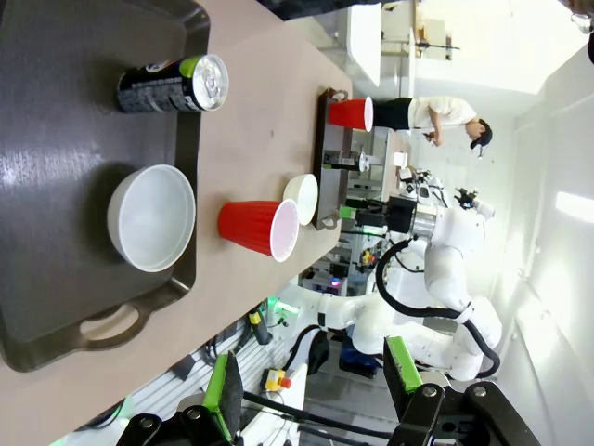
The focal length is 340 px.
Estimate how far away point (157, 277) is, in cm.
41.3
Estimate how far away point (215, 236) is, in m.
0.53
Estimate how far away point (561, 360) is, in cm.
210.4
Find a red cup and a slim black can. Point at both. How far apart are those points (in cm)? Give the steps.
Red cup: pixel (351, 113), depth: about 89.8 cm
Slim black can: pixel (172, 84), depth: about 25.9 cm
Offset across the image: about 32.6 cm
Depth offset = 89.8 - 25.9 = 63.9 cm
Total distance = sqrt(offset across the image^2 + depth offset^2) = sqrt(32.6^2 + 63.9^2) = 71.7 cm
